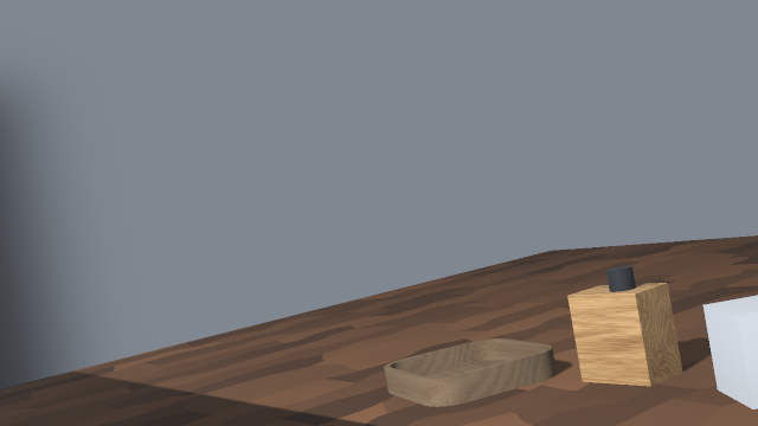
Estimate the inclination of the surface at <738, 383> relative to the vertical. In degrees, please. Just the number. 0
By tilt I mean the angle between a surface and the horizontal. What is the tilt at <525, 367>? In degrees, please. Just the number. 90
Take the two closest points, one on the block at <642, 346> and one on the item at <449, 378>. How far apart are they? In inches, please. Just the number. 1.4
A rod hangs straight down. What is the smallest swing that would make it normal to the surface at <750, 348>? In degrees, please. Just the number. 90
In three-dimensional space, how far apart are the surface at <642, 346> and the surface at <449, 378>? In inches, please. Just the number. 5.6
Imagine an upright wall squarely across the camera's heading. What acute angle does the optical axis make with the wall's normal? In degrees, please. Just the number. 1
